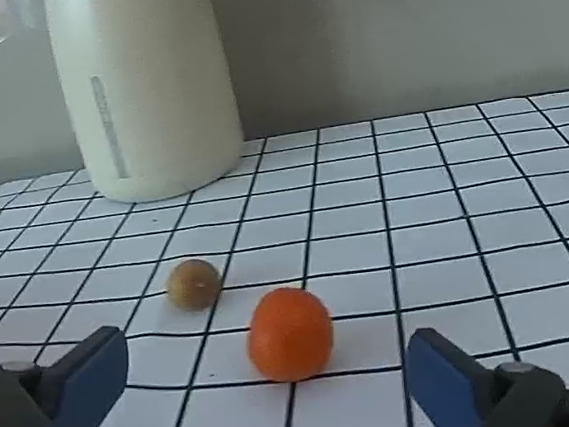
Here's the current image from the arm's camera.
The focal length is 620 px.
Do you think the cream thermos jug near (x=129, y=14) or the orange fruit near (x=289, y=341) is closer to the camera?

I'd say the orange fruit.

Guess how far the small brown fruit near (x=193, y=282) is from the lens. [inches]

12.1 inches from the camera.

